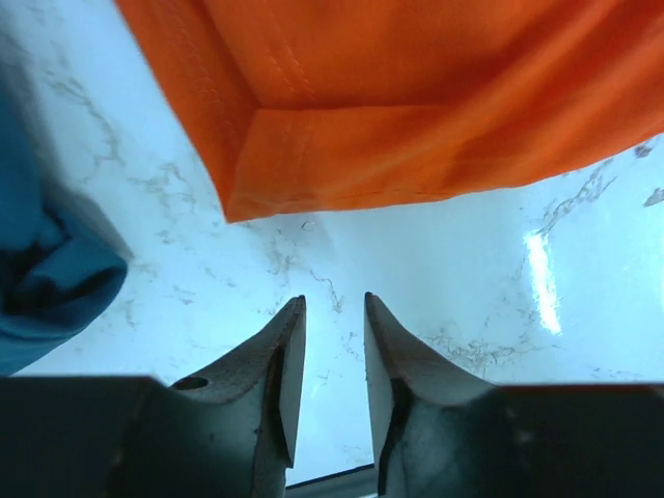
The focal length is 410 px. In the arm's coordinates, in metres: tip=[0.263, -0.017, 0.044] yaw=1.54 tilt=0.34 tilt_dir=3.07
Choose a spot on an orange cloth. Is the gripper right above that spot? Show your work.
Orange cloth: pixel (312, 104)
Going straight down, the gripper lands at: (332, 255)
Offset right in the picture ≈ -0.006 m
Offset up in the picture ≈ 0.065 m
Picture right, in the arm's axes = (cos(yaw), sin(yaw)) = (cos(1.54), sin(1.54)) = (0.031, 1.000)
Picture up, in the arm's axes = (-sin(yaw), cos(yaw)) = (-1.000, 0.031)
Move = offset right × picture right + offset up × picture up = -0.006 × (0.031, 1.000) + 0.065 × (-1.000, 0.031) = (-0.065, -0.004) m
Target = tip + move = (0.263, -0.017) + (-0.065, -0.004) = (0.198, -0.021) m
Distance to move = √((-0.065)² + (-0.004)²) = 0.065 m
Lined up (within 0.02 m)? 0.065 ≥ 0.02, so no
